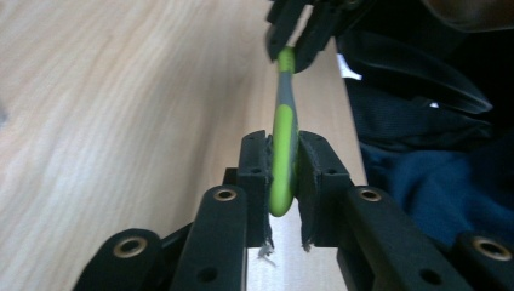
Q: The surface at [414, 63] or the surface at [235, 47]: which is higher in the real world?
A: The surface at [414, 63] is higher.
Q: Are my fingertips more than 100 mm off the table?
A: nope
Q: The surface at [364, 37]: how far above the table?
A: Its height is 20 mm.
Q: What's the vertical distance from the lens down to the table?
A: It's 171 mm up.
